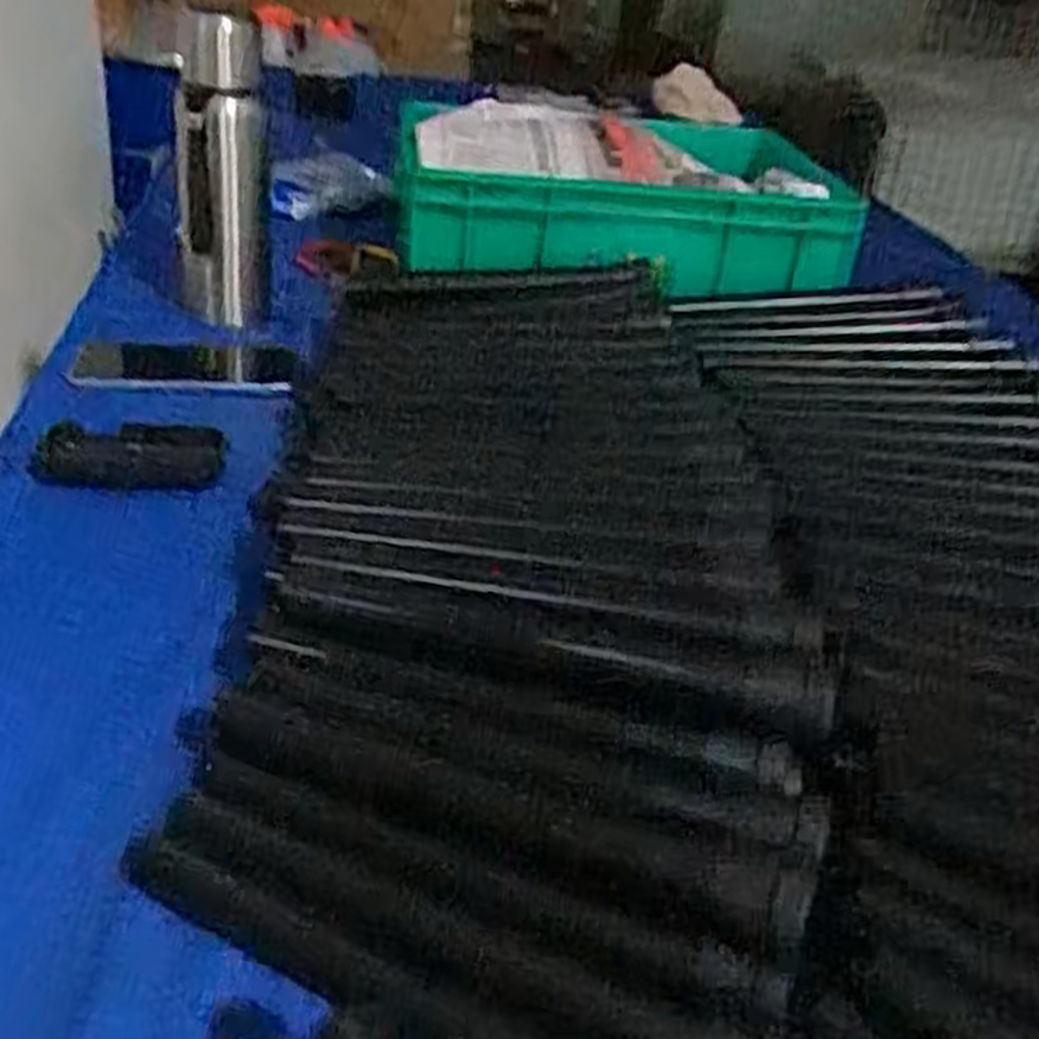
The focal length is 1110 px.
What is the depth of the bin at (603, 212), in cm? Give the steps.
Endpoints: (395, 185), (864, 227)
Real size ≈ 43.4 cm
Size in pixels = √((864 − 395)² + (227 − 185)²) = 471 px
Distance = focal length × real size / size in pixels = 1110 × 43.4 / 471 = 102.3 cm
